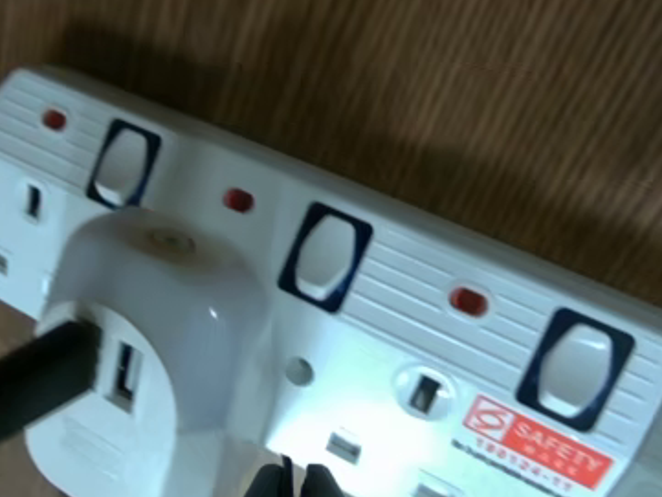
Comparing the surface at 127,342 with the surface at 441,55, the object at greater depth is the surface at 441,55.
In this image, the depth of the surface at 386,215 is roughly 13 centimetres.
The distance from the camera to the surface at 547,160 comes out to 13 centimetres.
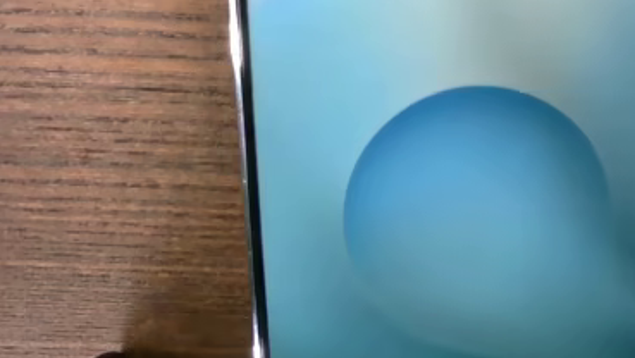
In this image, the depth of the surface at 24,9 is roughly 9 centimetres.
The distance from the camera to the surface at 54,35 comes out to 9 centimetres.
